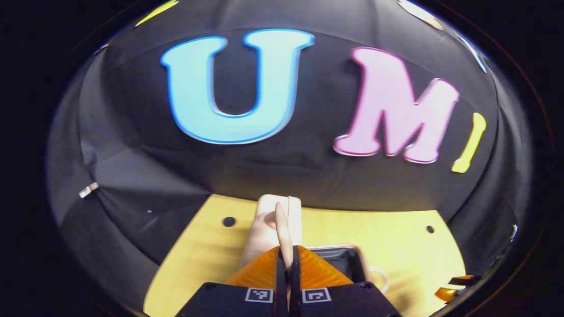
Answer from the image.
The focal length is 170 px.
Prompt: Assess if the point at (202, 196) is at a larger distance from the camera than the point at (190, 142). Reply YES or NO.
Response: YES.

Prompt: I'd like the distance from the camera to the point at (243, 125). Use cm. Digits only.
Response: 35.6

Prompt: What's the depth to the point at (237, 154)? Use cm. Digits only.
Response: 43.6

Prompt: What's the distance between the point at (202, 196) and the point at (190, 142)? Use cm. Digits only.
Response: 31.0

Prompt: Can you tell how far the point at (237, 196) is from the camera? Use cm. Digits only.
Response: 58.2

